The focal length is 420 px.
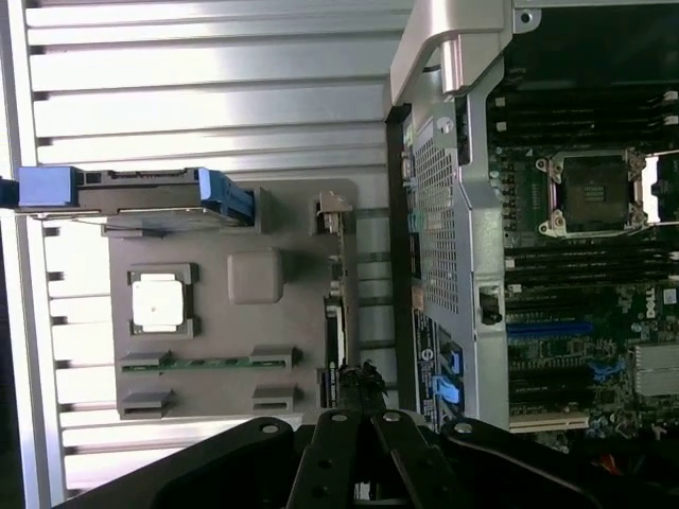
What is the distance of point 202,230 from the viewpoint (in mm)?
367

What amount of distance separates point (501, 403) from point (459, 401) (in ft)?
0.092

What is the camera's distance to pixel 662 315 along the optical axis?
370mm

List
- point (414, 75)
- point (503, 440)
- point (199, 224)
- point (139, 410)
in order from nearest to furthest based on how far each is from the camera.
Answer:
point (503, 440), point (414, 75), point (199, 224), point (139, 410)

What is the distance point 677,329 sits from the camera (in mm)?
371

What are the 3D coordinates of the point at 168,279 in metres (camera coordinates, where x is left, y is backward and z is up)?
(0.145, -0.355, -0.017)

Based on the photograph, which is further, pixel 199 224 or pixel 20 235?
pixel 20 235

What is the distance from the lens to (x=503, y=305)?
213mm

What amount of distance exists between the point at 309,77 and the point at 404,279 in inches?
7.81

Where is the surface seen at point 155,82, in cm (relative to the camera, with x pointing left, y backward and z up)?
(16.4, -37.0, 15.8)

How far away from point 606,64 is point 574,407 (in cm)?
28.4

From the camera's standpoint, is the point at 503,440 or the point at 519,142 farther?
the point at 519,142

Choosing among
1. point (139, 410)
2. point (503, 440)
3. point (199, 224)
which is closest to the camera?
point (503, 440)

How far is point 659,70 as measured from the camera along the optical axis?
33.0cm

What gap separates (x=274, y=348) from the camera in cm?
37.3

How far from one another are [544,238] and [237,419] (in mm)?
319

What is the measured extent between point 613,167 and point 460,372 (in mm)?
258

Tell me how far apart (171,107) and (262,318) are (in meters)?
0.206

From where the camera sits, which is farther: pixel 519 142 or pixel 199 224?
pixel 519 142

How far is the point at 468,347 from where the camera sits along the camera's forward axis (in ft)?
0.733

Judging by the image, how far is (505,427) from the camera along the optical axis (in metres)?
0.213

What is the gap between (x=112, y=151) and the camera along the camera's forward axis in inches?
14.62

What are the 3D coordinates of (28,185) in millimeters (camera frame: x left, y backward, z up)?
(160, -212, 38)
